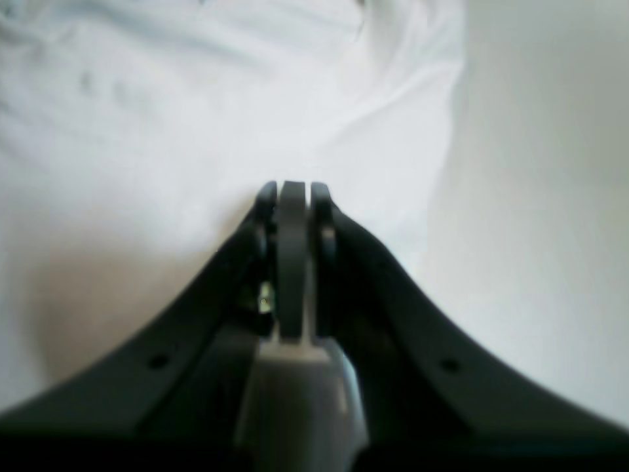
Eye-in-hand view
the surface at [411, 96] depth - 176 mm.
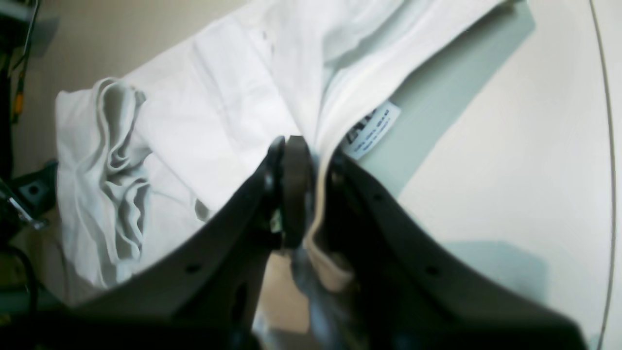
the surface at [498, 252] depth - 121 mm.
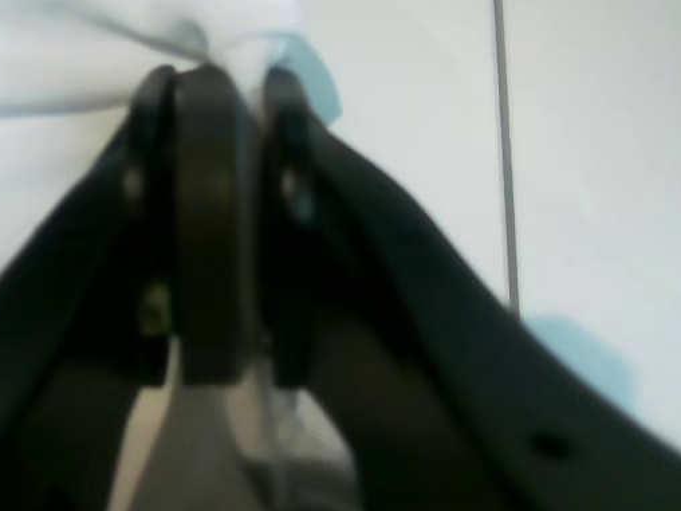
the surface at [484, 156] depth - 132 mm.
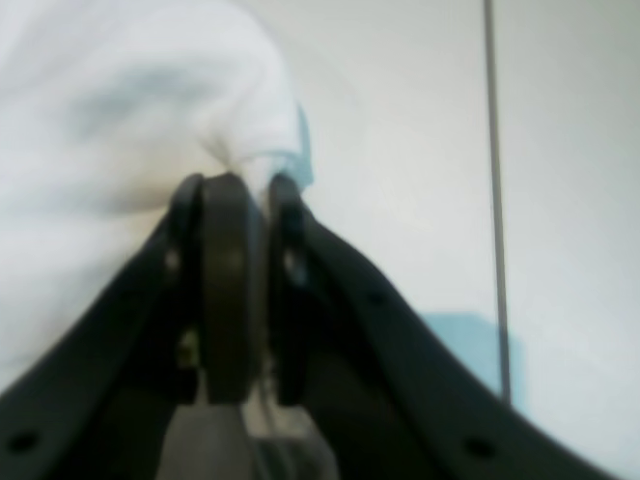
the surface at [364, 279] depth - 87 mm.
